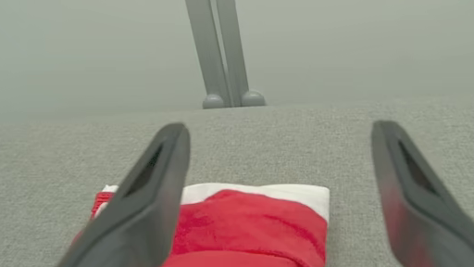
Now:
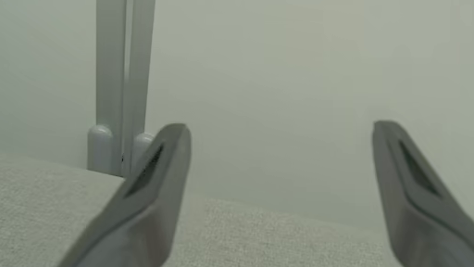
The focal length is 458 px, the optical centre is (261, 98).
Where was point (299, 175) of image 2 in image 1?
[397, 90]
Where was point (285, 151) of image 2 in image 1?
[378, 71]
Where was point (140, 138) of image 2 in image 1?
[247, 97]
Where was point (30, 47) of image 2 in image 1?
[137, 44]
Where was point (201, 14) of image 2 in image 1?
out of view
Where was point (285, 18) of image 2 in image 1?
out of view
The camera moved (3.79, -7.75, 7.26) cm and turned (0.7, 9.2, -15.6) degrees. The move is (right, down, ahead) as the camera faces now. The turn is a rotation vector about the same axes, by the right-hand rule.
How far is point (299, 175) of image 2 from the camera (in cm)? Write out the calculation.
Same point in image 1: (397, 90)
Lens distortion: small
Corrected for the turn = (397, 90) rotated by (-0.7, -9.2, 15.6) degrees = (317, 122)
Shift in y = 122 − 175 = -53 px
Pixels from centre = 122 − 98 = 24 px
Depth = (focal length × move down − pixels from centre × move ahead) ÷ shift = (458 × (-7.75) − 24 × 7.26) ÷ (-53) = (-3549.5 − 174.24) ÷ (-53) = -3723.74 ÷ (-53) = 70.3 cm
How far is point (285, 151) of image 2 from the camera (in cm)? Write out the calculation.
Same point in image 1: (378, 71)
Lens distortion: small
Corrected for the turn = (378, 71) rotated by (-0.7, -9.2, 15.6) degrees = (305, 99)
Shift in y = 99 − 151 = -52 px
Pixels from centre = 99 − 98 = 1 px
Depth = (focal length × move down − pixels from centre × move ahead) ÷ shift = (458 × (-7.75) − 1 × 7.26) ÷ (-52) = (-3549.5 − 7.26) ÷ (-52) = -3556.76 ÷ (-52) = 68.4 cm
